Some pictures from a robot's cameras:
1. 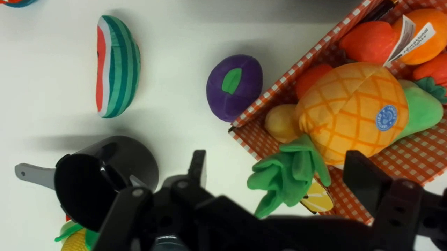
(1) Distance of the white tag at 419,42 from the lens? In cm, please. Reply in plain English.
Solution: About 21.2 centimeters from the camera.
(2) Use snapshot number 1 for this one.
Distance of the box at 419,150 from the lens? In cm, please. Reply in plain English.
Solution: The camera is 27.2 centimeters from the box at 419,150.
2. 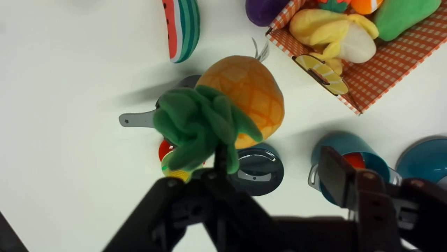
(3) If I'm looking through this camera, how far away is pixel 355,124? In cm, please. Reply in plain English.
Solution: Its depth is about 47.6 centimeters.
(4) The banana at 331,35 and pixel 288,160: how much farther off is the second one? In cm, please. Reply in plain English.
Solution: It's 16.1 centimeters farther away.
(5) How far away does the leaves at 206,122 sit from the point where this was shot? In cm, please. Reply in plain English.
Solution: It's about 15.5 centimeters away.
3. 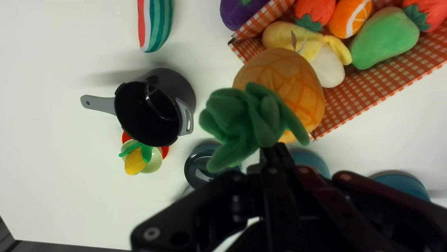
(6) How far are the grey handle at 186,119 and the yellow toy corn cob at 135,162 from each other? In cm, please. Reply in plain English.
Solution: About 14.7 centimeters apart.
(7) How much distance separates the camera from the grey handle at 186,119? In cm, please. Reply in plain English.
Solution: Roughly 39.1 centimeters from the viewpoint.
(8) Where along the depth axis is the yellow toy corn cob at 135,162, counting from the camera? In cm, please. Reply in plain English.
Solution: Estimated at 46.2 centimeters.
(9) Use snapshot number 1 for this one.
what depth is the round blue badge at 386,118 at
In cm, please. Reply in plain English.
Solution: 21.1 centimeters.
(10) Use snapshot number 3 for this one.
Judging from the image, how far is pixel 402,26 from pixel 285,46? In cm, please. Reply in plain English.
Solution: ~14.0 centimeters
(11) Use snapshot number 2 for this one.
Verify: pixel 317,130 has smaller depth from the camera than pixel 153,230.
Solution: No.
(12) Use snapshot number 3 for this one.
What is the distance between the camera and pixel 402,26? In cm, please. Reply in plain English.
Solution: Pixel 402,26 sits about 31.2 centimeters away.
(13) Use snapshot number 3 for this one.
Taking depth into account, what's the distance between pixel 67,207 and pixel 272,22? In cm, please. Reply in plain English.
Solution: It comes to 67.2 centimeters.
